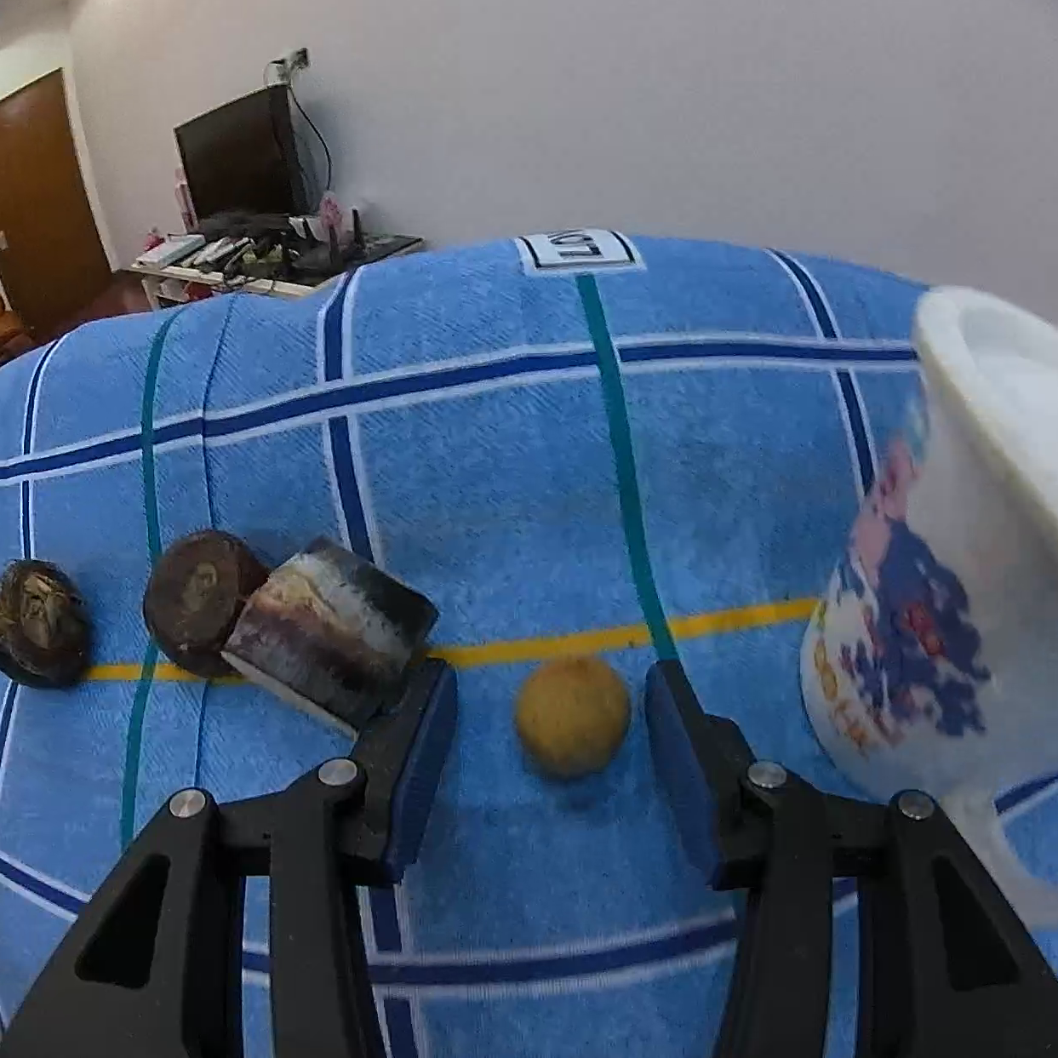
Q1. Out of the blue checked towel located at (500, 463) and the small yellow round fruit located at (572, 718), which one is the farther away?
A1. blue checked towel

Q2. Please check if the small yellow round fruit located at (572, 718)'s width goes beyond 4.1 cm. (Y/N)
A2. N

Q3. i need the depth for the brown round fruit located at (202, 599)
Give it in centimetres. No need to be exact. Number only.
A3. 11

